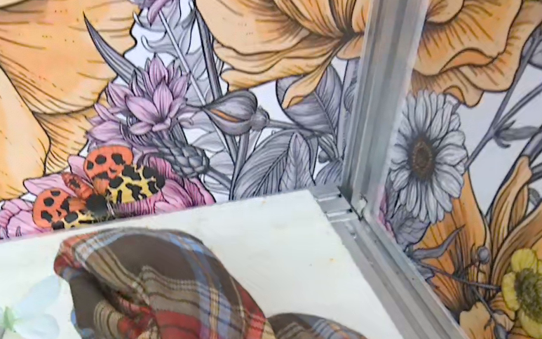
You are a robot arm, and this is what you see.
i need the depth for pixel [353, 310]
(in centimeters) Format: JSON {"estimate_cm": 41.6}
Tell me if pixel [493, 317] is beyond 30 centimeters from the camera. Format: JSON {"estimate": true}
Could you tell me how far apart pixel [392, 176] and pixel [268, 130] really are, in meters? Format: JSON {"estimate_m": 0.147}
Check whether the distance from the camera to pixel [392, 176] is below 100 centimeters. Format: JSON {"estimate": true}
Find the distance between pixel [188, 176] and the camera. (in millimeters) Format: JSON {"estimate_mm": 545}
